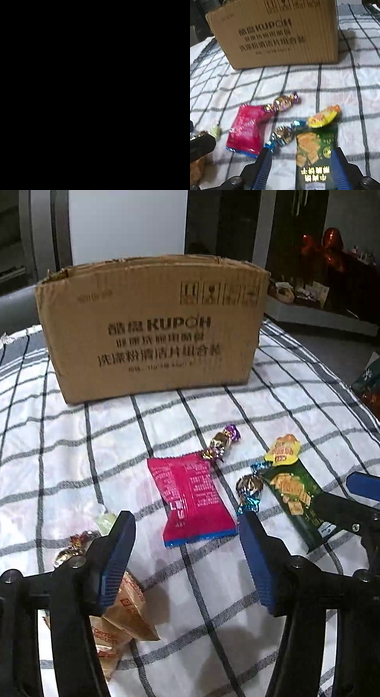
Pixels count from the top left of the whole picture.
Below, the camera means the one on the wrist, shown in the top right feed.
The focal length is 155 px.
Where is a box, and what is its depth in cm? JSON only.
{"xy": [279, 29], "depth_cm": 22.3}
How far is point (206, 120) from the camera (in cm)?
25.4
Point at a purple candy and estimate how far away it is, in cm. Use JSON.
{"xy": [283, 102], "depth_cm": 21.6}
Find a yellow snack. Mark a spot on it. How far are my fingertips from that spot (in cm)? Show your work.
Where the fingertips would meet: pixel (302, 152), depth ≈ 12.9 cm
Yellow snack: pixel (323, 118), depth ≈ 18.2 cm
Forward = object depth − fingertip depth = 18.2 − 12.9 = 5.3 cm
Right of the fingertips ≈ 2.6 cm
Down from the fingertips ≈ -2.6 cm
Straight-line distance = √(forward² + right² + down²) = √(5.3² + 2.6² + (-2.6)²) = 6.5 cm
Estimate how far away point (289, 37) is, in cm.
23.3
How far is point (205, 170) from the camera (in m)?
0.190
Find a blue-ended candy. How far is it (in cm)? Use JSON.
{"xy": [283, 134], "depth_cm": 18.7}
